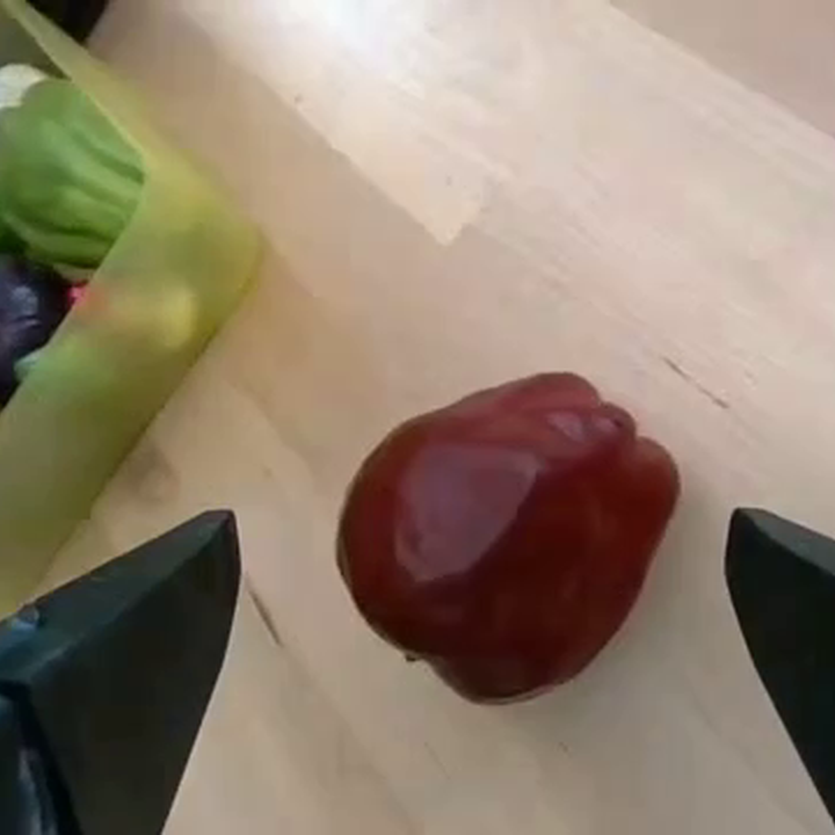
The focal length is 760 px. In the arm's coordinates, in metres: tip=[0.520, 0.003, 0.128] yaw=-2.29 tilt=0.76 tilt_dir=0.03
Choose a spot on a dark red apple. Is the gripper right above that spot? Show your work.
Dark red apple: at (509, 534)
Going straight down, the gripper lands at: (655, 548)
Offset right in the picture ≈ -0.024 m
Offset up in the picture ≈ 0.003 m
Picture right, in the arm's axes = (cos(yaw), sin(yaw)) = (cos(-2.29), sin(-2.29)) = (-0.659, -0.752)
Picture up, in the arm's axes = (-sin(yaw), cos(yaw)) = (0.752, -0.659)
Move = offset right * picture right + offset up * picture up = -0.024 * (-0.659, -0.752) + 0.003 * (0.752, -0.659) = (0.018, 0.016) m
New position = tip + move = (0.520, 0.003) + (0.018, 0.016) = (0.538, 0.019) m
Length of the move = sqrt(0.018^2 + 0.016^2) = 0.024 m
Lined up (within 0.02 m)? 0.024 >= 0.02, so no
